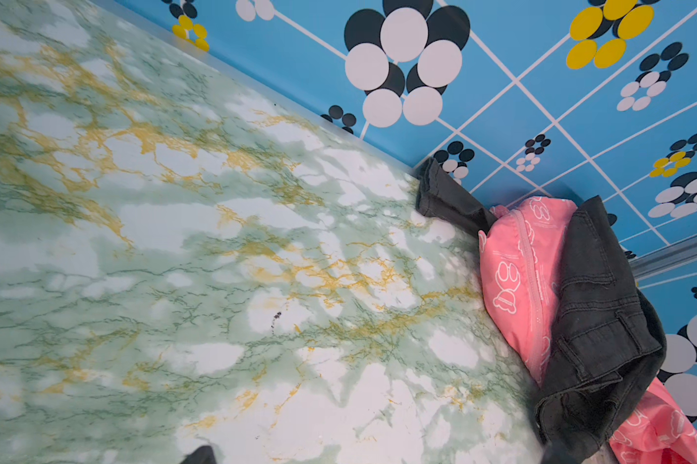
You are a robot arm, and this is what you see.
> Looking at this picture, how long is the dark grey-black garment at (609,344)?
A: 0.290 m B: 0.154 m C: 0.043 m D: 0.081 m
A
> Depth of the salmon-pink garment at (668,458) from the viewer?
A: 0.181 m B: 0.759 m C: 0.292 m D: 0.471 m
D
